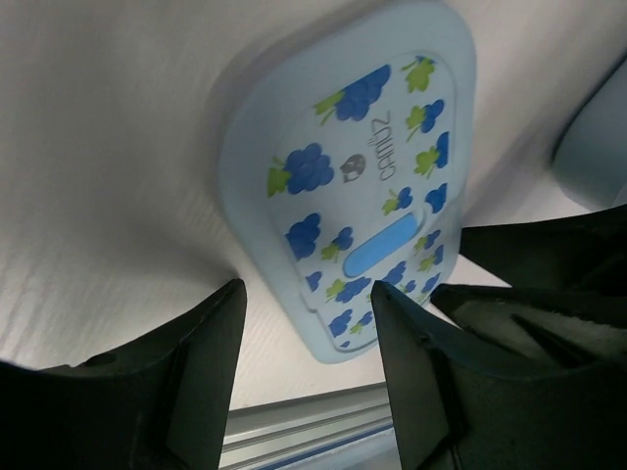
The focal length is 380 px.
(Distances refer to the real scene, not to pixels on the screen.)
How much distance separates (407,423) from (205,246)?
0.080 m

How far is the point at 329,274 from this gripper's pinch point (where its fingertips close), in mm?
18

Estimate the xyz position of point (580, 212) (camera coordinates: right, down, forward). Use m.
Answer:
(0.230, -0.022, 0.327)

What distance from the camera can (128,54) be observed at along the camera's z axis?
8.2 cm

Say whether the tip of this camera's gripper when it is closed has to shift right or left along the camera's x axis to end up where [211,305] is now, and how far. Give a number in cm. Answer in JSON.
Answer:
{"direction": "left", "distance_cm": 2.8}

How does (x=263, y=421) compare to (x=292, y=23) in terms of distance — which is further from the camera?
(x=263, y=421)

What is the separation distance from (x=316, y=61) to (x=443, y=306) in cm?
13.3

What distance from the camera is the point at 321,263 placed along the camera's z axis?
0.157 m

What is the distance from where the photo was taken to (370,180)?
0.471 ft

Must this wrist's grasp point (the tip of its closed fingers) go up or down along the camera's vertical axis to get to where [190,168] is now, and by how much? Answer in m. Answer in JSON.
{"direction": "up", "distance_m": 0.038}

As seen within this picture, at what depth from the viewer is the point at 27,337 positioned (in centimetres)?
11.1

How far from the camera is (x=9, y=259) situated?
0.094m

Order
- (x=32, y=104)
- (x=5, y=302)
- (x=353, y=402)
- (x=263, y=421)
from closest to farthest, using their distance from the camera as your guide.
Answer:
(x=32, y=104) → (x=5, y=302) → (x=263, y=421) → (x=353, y=402)

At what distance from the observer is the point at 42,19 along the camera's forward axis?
0.230ft

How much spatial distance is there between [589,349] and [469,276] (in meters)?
0.120

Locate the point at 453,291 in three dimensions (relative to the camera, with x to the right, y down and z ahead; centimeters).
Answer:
(6.5, 2.5, 17.9)

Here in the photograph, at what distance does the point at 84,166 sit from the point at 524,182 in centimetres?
23.0

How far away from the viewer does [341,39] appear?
0.102 meters

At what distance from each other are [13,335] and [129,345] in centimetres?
5.3

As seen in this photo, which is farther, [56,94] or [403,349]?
[403,349]

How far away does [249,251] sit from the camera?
13.7cm

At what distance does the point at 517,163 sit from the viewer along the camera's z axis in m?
0.209

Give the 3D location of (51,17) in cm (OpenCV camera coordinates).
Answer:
(-4.9, -4.2, 7.1)

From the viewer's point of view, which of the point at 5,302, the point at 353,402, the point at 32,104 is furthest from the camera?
the point at 353,402

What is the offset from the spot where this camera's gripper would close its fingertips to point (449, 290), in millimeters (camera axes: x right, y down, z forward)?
(66, 5, 31)

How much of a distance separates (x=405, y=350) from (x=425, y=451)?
24 mm

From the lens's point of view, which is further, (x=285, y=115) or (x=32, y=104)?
(x=285, y=115)
